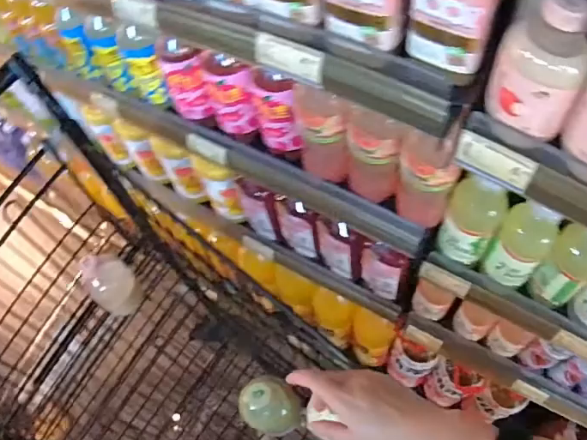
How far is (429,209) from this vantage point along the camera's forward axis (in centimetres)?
58.7

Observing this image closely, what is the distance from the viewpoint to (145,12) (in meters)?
0.497

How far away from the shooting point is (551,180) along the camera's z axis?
392 millimetres

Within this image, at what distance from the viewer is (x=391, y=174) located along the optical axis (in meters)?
0.584

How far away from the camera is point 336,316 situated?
3.427 ft

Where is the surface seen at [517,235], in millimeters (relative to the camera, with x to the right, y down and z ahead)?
(248, 14, 548)

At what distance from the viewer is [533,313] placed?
0.585 meters

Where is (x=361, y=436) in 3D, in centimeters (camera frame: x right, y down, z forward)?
(5.4, 17.7, 40.5)

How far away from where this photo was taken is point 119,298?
72.2 centimetres

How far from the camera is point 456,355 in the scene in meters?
0.896

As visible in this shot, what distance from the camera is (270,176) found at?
67.1 centimetres
